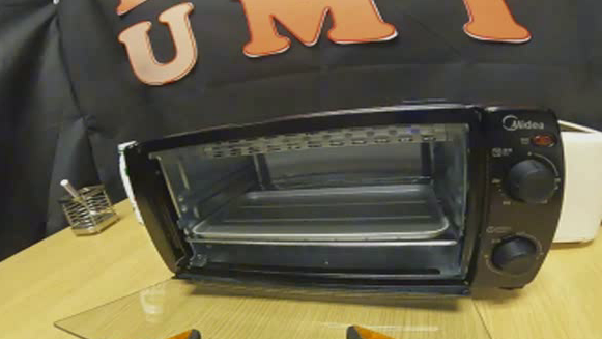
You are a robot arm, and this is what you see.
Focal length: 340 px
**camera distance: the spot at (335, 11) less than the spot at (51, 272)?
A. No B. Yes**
A.

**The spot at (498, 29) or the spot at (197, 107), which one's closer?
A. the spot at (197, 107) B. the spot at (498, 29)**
B.

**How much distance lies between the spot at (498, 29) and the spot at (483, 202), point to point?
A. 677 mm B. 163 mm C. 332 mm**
A.

